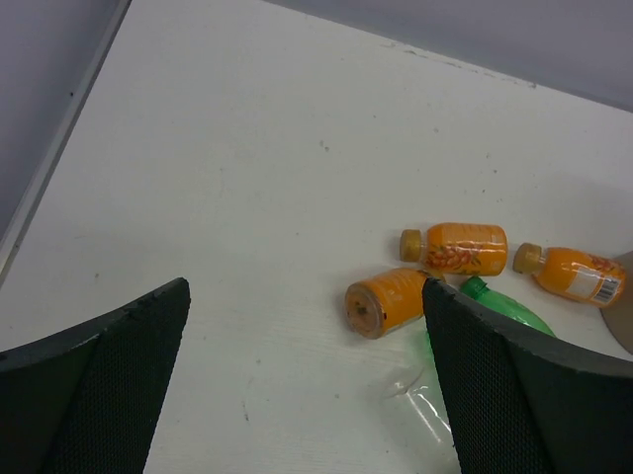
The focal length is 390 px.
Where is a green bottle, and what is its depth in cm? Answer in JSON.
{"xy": [476, 288], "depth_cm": 47.2}
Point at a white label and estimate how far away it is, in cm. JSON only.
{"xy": [587, 278], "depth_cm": 47.2}
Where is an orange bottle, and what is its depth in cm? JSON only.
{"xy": [383, 301], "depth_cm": 38.8}
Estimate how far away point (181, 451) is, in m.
0.36
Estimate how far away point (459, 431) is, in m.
0.11
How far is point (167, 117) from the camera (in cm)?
48.6
